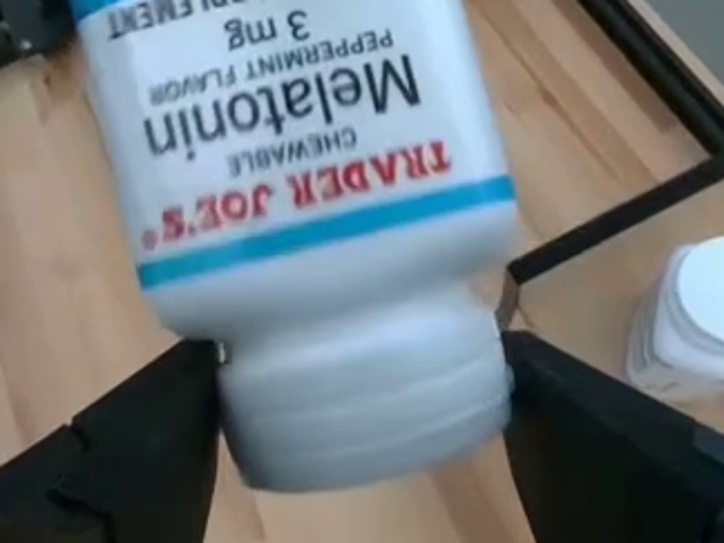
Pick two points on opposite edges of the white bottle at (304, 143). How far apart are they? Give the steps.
True span ≈ 4.8 cm
Edges: (116, 192), (486, 96)
Span in the image = √((486 − 116)² + (192 − 96)²) = 382 px
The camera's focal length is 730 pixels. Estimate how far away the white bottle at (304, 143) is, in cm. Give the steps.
Distance = focal length × true span / span in the image = 730 × 4.8 / 382 = 9.2 cm
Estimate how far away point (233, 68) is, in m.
0.085
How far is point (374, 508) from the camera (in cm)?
45.8
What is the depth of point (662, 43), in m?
0.525
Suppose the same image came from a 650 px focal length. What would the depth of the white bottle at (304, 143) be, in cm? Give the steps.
Distance = focal length × true span / span in the image = 650 × 4.8 / 382 = 8.2 cm
